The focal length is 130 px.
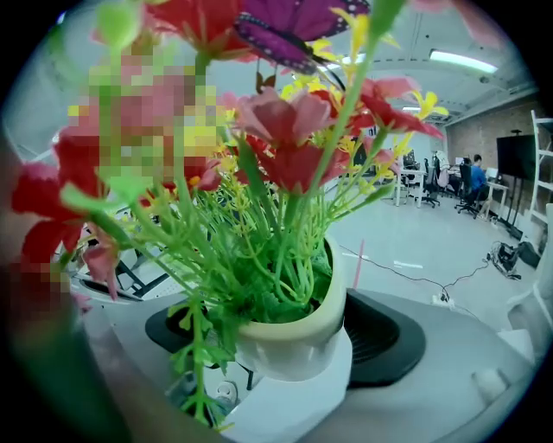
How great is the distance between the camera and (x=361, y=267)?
3.408 feet

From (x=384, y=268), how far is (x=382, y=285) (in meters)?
0.21

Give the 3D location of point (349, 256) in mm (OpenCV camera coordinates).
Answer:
(741, 319, 1217)

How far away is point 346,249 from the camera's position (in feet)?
4.35

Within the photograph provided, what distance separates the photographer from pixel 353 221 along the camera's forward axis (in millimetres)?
1928

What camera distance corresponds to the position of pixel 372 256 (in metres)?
1.13

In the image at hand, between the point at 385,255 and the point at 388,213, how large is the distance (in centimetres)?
134.5

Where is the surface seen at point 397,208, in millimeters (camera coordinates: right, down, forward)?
(2355, -321, 2019)

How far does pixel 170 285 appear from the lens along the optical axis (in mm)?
376

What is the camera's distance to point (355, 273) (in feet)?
3.27

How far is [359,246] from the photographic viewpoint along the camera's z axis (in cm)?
133.2

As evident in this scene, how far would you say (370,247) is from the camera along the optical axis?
127.1 centimetres

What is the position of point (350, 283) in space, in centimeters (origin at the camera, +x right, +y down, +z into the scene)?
(59.1, 46.8, 92.2)

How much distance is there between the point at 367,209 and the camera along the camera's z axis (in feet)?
7.33

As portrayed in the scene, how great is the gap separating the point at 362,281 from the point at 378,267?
24.4 centimetres
